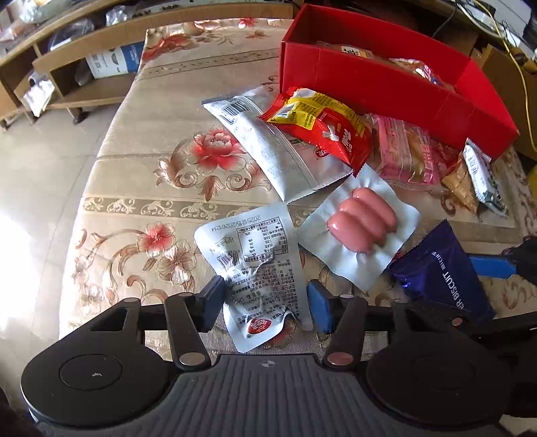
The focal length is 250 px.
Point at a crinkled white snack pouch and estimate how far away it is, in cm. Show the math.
Location: (255, 255)
Edges: (238, 214), (277, 342)
Size in the image = √((277 - 238)² + (342 - 214)²) = 134 px
True size ≈ 8.5 cm
Depth = focal length × true size / size in the image = 250 × 8.5 / 134 = 15.9 cm
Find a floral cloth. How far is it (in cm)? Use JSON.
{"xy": [161, 168], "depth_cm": 20.0}
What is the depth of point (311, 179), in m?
0.186
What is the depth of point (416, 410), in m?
0.037
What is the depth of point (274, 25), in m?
0.321
